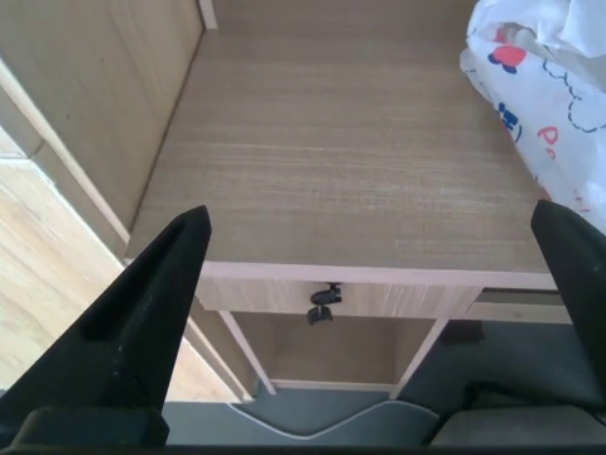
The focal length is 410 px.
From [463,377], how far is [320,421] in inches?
13.89

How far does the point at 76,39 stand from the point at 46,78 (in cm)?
4.6

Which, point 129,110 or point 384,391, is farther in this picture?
point 384,391

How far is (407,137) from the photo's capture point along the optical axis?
1.347 feet

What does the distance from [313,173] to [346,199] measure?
0.137 feet

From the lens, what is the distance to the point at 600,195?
277 millimetres

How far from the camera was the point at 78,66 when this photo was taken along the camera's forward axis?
0.286 m

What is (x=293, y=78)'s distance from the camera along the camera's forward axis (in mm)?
464

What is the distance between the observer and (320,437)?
89.7 centimetres

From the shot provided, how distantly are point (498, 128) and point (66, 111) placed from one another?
37.9 centimetres

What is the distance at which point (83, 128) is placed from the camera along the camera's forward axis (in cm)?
29.2

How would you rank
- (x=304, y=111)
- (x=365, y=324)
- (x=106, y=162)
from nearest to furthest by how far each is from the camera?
(x=106, y=162) < (x=304, y=111) < (x=365, y=324)

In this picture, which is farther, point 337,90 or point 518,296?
point 337,90

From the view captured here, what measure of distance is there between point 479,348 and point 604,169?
2.670 feet

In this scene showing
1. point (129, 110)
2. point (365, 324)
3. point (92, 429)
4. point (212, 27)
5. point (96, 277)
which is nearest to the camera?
point (92, 429)

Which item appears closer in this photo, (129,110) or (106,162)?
(106,162)

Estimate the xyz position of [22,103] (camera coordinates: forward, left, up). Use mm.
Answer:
(242, 158, 70)

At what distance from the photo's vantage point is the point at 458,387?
929 millimetres

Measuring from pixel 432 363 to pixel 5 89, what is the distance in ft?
3.149

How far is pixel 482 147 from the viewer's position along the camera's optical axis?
15.72 inches

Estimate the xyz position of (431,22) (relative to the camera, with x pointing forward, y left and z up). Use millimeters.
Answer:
(529, -167, 267)

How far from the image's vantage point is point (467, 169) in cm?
38.4

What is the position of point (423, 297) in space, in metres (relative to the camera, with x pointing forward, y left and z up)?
(0.411, -0.123, -0.072)
